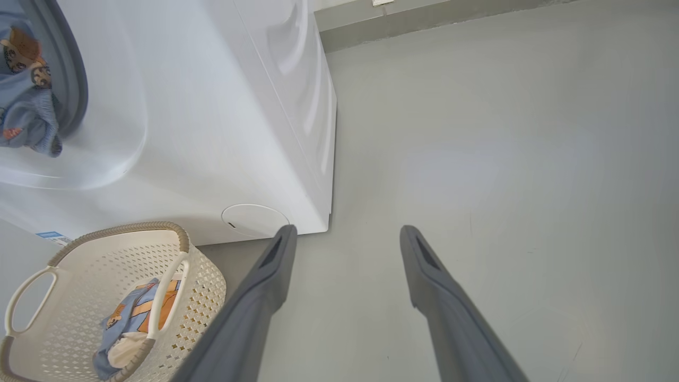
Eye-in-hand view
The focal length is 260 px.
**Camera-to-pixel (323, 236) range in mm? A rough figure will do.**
Roughly 466 millimetres.

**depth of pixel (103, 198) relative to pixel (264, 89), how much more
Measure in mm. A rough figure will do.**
Close to 105 millimetres.

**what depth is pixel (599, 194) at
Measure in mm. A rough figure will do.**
Roughly 382 millimetres from the viewpoint.

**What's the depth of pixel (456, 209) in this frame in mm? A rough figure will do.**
Approximately 432 millimetres.

